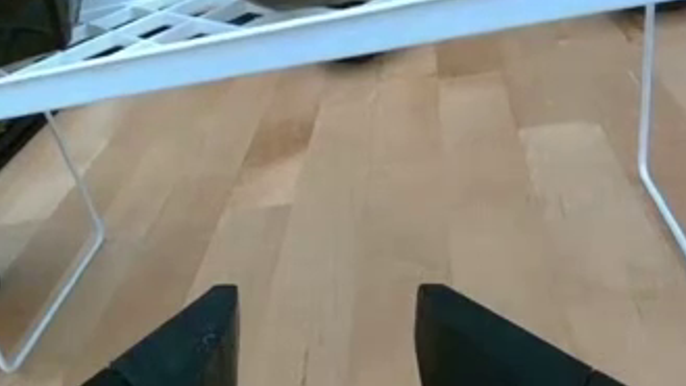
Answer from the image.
Less than 100 centimeters between the lens and pixel x=432, y=92?
Yep.
How far does pixel x=303, y=255 lie from the point of view of this shot? Answer in a sentence.
Pixel x=303, y=255 has a depth from the camera of 37.4 centimeters.
Distance from camera: which is greater, pixel x=478, y=266 or pixel x=566, y=370? Answer in a sentence.
Of the pair pixel x=478, y=266 and pixel x=566, y=370, the one farther out is pixel x=478, y=266.
Is pixel x=484, y=74 in excess of 72 centimeters from the lens?
Nope.
Distance of pixel x=566, y=370 relative to pixel x=432, y=92? Answer in a sentence.
The real-world distance between pixel x=432, y=92 and pixel x=566, y=370 is approximately 46.3 centimeters.
